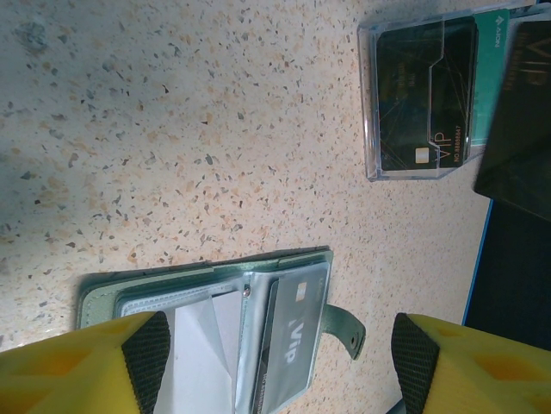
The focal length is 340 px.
The card holder @ (207, 297) lies to the gripper's left.
Depth-wise, along the approach, the card holder @ (207, 297) lies in front of the fingers by 4.6 cm.
